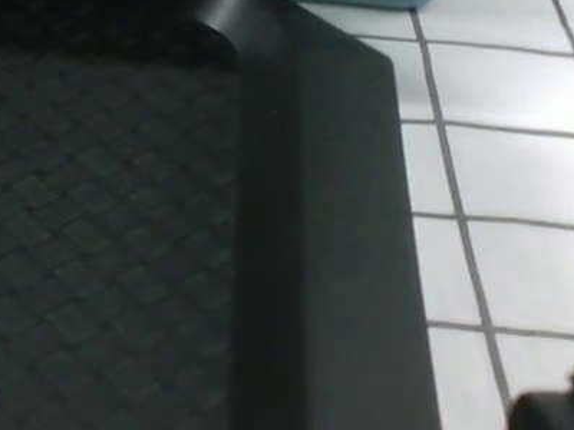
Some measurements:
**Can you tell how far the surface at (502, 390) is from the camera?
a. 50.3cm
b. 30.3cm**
b

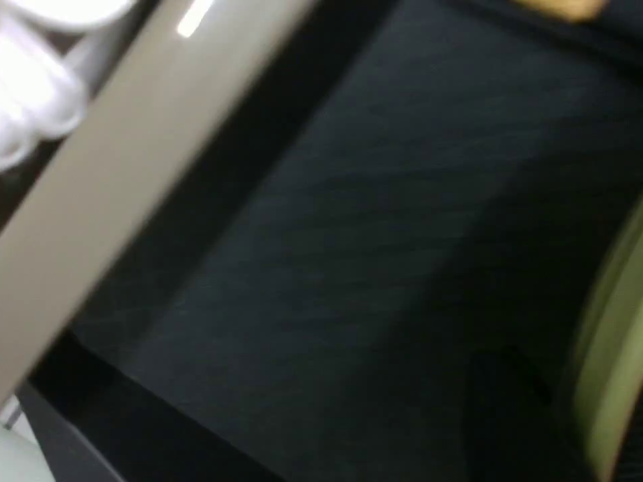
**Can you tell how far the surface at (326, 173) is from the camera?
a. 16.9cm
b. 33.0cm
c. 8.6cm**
a

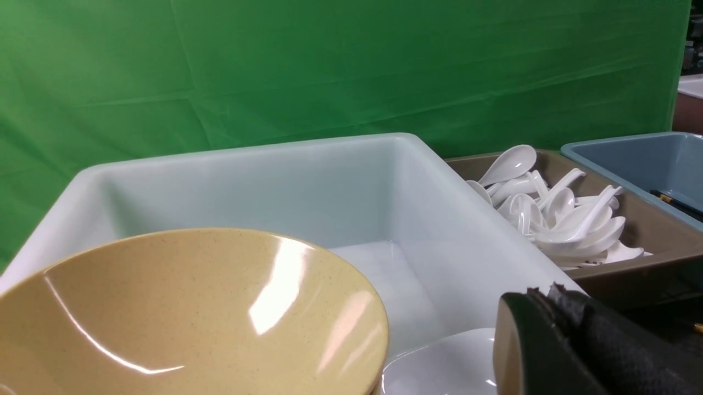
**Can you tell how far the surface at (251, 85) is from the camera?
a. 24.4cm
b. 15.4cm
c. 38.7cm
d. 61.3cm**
d

